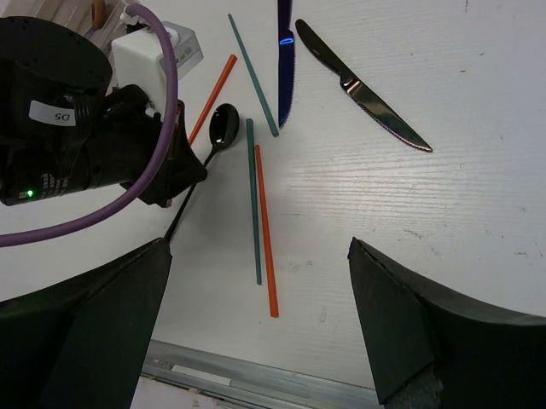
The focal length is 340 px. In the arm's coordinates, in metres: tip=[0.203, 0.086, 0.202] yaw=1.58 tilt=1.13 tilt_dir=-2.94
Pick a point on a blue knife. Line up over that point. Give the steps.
Blue knife: pixel (284, 64)
Going straight down, the gripper lands at: (343, 264)
Gap right in the image ≈ -0.056 m
Gap up in the image ≈ 0.226 m
Image right, in the arm's axes = (cos(yaw), sin(yaw)) = (cos(1.58), sin(1.58)) = (-0.009, 1.000)
Image up, in the arm's axes = (-sin(yaw), cos(yaw)) = (-1.000, -0.009)
Move = gap right × image right + gap up × image up = -0.056 × (-0.009, 1.000) + 0.226 × (-1.000, -0.009) = (-0.225, -0.058) m
New position = tip + move = (0.203, 0.086) + (-0.225, -0.058) = (-0.022, 0.028) m
Length of the move = √((-0.225)² + (-0.058)²) = 0.232 m
Lined up already (within 0.02 m)? 0.232 ≥ 0.02, so no
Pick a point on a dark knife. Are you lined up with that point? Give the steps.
Dark knife: pixel (363, 89)
Going straight down, the gripper lands at: (343, 264)
Gap right in the image ≈ 0.029 m
Gap up in the image ≈ 0.174 m
Image right, in the arm's axes = (cos(yaw), sin(yaw)) = (cos(1.58), sin(1.58)) = (-0.009, 1.000)
Image up, in the arm's axes = (-sin(yaw), cos(yaw)) = (-1.000, -0.009)
Move = gap right × image right + gap up × image up = 0.029 × (-0.009, 1.000) + 0.174 × (-1.000, -0.009) = (-0.174, 0.027) m
New position = tip + move = (0.203, 0.086) + (-0.174, 0.027) = (0.029, 0.113) m
Length of the move = √((-0.174)² + 0.027²) = 0.176 m
Lined up (within 0.02 m)? 0.176 ≥ 0.02, so no
